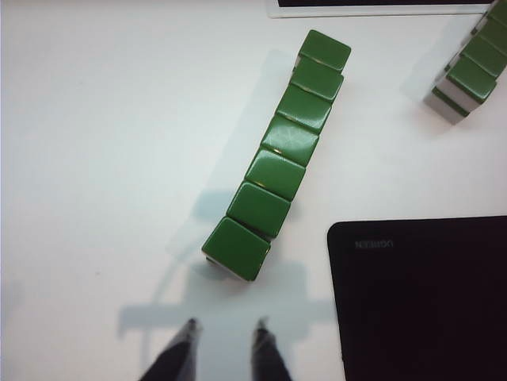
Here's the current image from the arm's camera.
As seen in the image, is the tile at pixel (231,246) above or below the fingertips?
above
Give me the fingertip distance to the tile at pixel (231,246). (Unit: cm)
17.6cm
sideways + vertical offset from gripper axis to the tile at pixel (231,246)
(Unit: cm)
1.4cm to the left; 8.8cm down
